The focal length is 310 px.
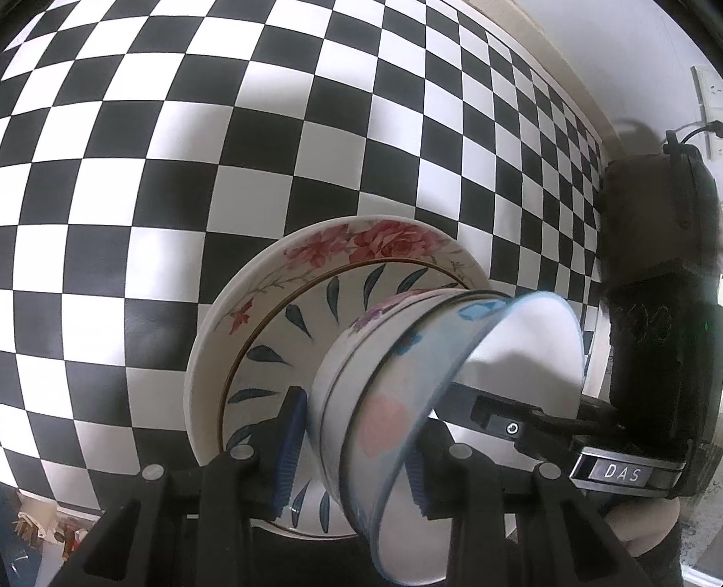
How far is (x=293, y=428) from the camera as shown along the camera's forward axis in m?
0.091

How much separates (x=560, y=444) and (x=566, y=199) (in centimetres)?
33.5

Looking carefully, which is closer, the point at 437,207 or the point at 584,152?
the point at 437,207

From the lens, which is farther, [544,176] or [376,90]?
[544,176]

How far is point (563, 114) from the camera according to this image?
313mm

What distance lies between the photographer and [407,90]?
7.33 inches

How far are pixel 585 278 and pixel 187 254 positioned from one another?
0.460 meters

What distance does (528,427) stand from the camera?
4.26 inches

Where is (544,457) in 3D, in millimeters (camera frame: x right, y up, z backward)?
(76, -65, -95)

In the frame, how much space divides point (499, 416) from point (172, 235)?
6.96 inches

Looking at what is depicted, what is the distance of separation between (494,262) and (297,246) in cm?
18.1

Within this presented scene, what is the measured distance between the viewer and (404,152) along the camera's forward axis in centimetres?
18.8

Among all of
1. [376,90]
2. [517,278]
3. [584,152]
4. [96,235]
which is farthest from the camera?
[584,152]

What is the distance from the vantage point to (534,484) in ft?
0.193

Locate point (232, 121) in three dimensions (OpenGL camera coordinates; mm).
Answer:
(-68, 94, -135)

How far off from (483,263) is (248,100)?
0.669 feet

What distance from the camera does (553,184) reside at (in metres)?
0.292

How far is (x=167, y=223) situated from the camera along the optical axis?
0.125 metres

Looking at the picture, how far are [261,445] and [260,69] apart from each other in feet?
0.624

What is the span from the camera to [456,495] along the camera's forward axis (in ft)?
0.202

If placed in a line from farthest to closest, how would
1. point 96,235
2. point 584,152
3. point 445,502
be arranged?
point 584,152 → point 96,235 → point 445,502

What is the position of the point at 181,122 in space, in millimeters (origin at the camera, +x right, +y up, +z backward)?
(-93, 93, -121)

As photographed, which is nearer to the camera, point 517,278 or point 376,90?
point 376,90
